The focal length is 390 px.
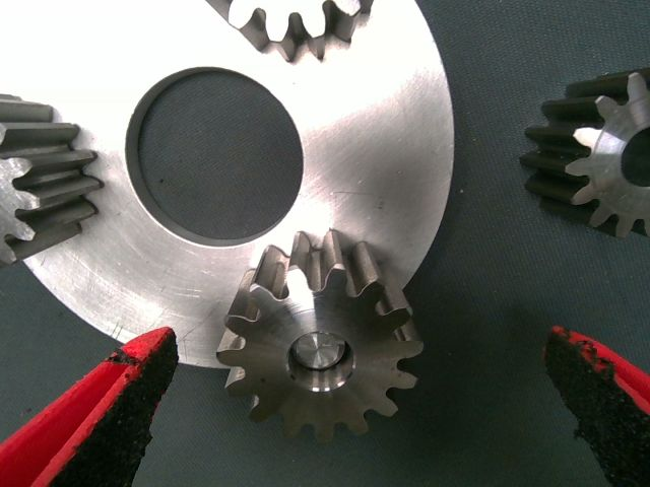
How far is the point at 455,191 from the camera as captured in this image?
12.1cm

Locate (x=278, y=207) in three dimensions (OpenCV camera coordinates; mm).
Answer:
(-16, -9, 119)

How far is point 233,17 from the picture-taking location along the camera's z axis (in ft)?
0.252

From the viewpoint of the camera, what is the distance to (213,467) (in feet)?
0.485

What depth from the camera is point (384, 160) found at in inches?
4.38

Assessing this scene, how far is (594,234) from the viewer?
0.419 ft

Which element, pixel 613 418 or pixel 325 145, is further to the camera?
pixel 325 145

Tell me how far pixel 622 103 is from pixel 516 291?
0.207 feet

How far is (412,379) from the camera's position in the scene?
0.320 ft

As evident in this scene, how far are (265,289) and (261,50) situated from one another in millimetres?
64

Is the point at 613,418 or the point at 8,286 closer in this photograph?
the point at 613,418

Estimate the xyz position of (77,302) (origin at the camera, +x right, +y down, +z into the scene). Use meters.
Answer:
(-0.078, 0.020, 0.119)

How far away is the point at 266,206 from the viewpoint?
11.9 centimetres

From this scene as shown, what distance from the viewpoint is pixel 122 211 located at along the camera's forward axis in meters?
0.112

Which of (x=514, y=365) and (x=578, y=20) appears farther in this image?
(x=514, y=365)

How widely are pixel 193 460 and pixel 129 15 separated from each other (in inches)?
5.88

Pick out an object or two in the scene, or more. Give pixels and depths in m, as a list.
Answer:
- larger gear (320,350): 0.100 m
- smaller gear (598,152): 0.097 m

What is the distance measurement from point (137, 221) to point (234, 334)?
0.150 ft
